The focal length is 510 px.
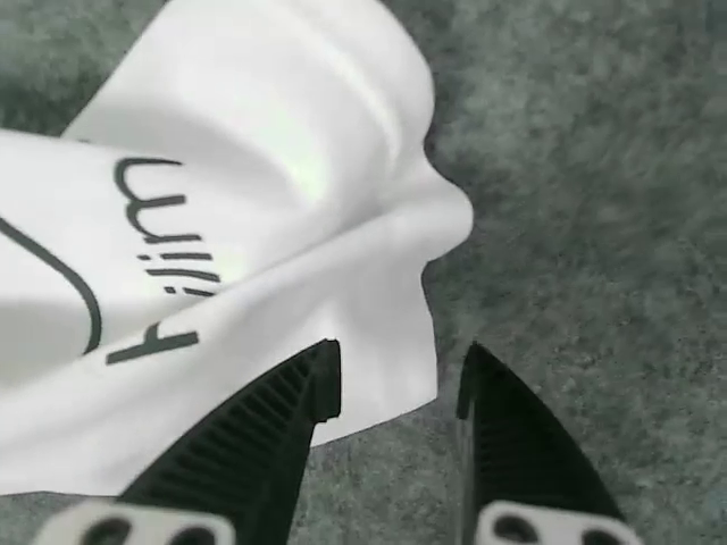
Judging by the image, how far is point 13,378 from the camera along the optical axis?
14.0cm

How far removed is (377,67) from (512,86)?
0.120ft

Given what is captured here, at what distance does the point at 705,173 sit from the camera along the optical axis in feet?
0.476

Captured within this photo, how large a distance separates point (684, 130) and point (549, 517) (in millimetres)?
118

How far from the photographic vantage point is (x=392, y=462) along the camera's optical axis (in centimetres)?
16.6

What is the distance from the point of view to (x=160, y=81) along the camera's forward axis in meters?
0.133

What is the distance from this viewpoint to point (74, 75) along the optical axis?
0.131 m

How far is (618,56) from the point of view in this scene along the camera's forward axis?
0.136 m

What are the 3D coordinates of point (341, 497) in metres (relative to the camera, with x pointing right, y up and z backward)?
(-0.011, -0.074, -0.169)

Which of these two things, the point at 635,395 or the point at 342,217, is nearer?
the point at 342,217

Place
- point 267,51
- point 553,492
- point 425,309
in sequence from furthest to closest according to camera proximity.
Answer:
point 425,309, point 267,51, point 553,492

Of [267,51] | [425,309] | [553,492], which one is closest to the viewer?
[553,492]

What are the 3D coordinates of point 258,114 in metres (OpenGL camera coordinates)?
(-0.030, 0.042, -0.134)

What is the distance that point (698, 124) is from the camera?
142mm

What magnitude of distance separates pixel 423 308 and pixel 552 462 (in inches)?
2.75

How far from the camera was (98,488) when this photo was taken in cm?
15.7

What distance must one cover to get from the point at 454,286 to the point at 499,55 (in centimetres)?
6.4

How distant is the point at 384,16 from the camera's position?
0.423 feet

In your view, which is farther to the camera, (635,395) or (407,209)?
(635,395)

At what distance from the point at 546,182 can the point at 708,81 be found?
0.050m

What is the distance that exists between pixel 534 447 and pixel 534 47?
0.101 m

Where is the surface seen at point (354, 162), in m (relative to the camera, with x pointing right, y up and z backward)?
(-0.005, 0.029, -0.136)
